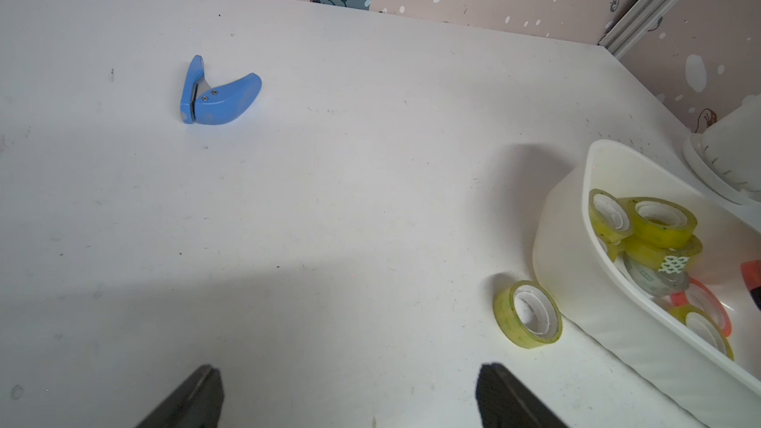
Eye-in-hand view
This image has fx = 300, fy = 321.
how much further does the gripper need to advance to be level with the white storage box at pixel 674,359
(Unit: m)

Approximately 0.069 metres

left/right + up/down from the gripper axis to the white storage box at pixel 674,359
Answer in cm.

20.8 centimetres right; 8.4 centimetres down

